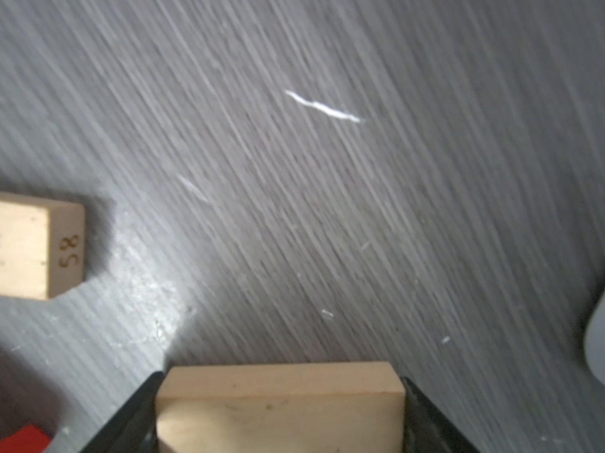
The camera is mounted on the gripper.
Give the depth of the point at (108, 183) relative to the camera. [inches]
3.3 inches
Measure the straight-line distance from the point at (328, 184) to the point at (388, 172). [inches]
0.8 inches
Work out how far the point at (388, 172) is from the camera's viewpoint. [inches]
3.4 inches
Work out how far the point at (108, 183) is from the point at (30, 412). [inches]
3.3 inches
